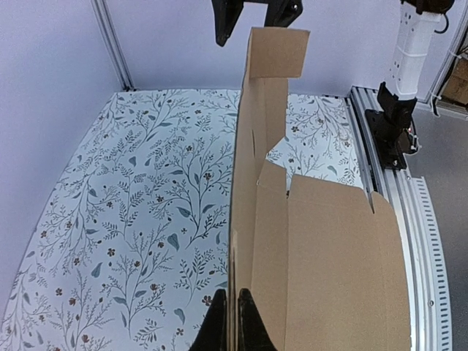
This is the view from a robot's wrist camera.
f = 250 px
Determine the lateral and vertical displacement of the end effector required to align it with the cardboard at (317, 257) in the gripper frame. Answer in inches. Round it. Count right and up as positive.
+5, -7
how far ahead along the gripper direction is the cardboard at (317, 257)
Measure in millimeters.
211
